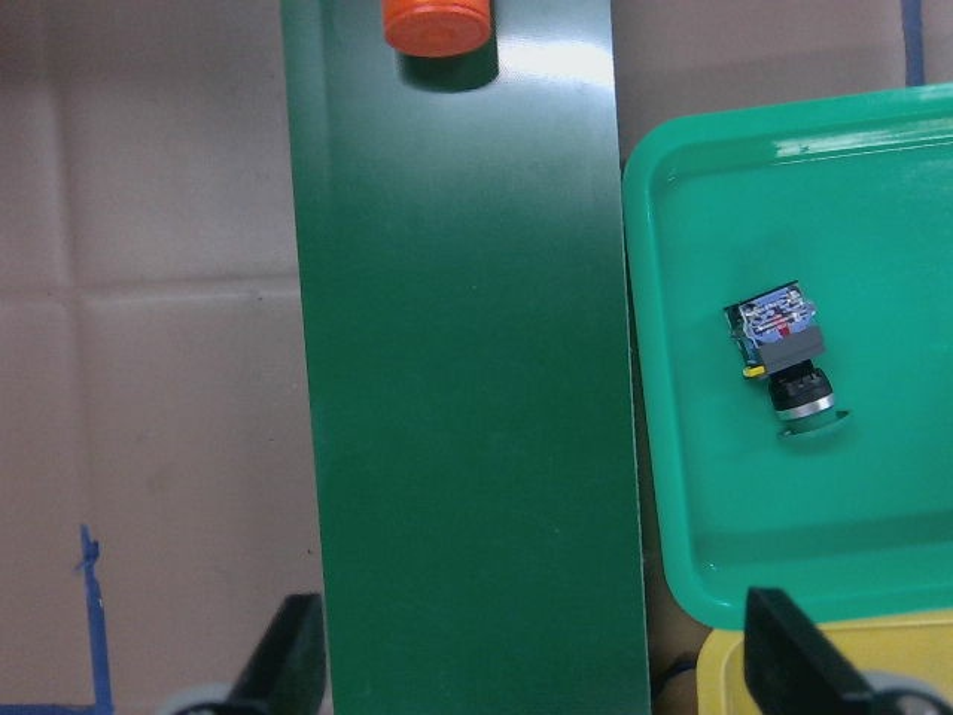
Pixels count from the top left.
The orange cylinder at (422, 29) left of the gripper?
Yes.
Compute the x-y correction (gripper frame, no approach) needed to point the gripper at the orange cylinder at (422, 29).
Left 3.6 cm, then up 18.2 cm.
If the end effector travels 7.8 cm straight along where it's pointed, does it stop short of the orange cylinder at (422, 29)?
Yes.
